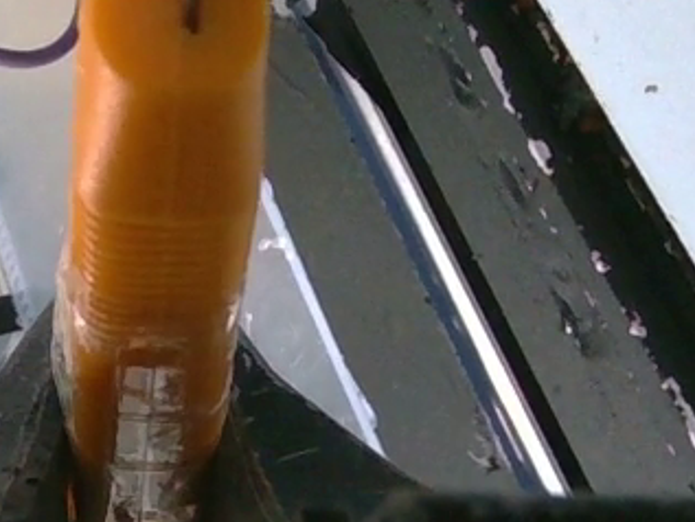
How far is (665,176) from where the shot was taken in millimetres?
232

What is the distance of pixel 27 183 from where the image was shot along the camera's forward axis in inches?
23.70

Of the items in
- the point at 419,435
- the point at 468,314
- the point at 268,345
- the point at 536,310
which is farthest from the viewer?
the point at 268,345

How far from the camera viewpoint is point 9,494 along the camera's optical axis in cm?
7.0

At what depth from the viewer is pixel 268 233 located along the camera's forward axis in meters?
0.366

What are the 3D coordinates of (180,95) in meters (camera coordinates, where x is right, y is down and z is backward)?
(-0.011, -0.011, -0.061)

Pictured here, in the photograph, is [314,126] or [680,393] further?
[314,126]

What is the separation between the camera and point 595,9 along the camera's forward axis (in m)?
0.235

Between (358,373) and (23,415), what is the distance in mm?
251

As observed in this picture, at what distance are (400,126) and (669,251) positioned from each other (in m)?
0.093

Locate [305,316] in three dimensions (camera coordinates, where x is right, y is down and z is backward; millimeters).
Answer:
(-17, 21, -359)

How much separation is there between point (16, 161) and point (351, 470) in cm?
58.6

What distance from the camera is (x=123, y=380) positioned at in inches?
3.12

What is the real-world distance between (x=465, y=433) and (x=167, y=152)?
24.9cm

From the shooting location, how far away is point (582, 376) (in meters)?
0.265

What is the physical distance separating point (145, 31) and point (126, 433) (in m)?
0.039

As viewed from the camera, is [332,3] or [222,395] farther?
[332,3]

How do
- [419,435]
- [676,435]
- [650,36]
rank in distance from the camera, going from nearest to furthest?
1. [650,36]
2. [676,435]
3. [419,435]

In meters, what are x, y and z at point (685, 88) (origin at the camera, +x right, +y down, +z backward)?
(0.072, -0.038, -0.223)

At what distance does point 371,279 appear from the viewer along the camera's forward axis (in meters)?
0.321

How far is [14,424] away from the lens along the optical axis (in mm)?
88

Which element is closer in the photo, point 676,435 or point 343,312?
point 676,435
